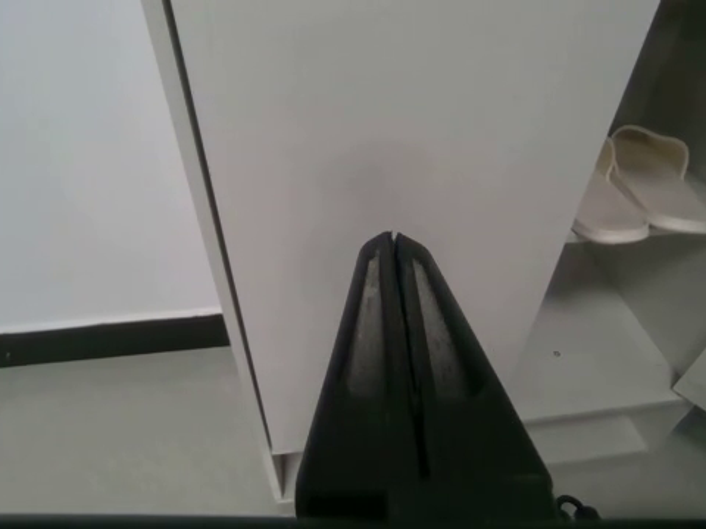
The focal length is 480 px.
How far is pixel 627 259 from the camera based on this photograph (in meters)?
0.61

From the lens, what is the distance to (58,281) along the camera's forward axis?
0.61 meters

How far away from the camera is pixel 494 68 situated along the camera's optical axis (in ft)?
0.75

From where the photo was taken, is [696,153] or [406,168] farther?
[696,153]

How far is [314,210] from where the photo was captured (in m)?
0.26

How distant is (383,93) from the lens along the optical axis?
0.22 meters

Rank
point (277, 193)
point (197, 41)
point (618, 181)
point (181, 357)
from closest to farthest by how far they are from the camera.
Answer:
1. point (197, 41)
2. point (277, 193)
3. point (618, 181)
4. point (181, 357)

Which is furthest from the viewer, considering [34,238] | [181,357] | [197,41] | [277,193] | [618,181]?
[181,357]

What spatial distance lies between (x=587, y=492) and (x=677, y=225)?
1.179 ft

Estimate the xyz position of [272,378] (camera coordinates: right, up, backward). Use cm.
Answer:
(-5.9, -8.3, -34.9)

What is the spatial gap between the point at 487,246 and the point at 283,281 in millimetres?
132

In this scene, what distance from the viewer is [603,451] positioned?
60.3cm

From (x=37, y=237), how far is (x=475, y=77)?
1.817 ft

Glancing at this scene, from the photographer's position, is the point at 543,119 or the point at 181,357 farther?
the point at 181,357

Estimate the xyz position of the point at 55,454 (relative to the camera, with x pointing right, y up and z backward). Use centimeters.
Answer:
(-38.3, -24.5, -60.7)

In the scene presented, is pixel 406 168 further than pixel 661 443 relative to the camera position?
No

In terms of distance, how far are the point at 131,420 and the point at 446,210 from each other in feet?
1.83

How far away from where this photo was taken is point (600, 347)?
57.2 centimetres

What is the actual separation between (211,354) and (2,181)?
34.6 cm

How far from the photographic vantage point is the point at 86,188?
0.53m

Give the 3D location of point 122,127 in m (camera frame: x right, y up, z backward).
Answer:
(-0.238, 0.142, -0.493)

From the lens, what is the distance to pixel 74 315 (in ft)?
2.14

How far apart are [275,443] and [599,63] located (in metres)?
0.36
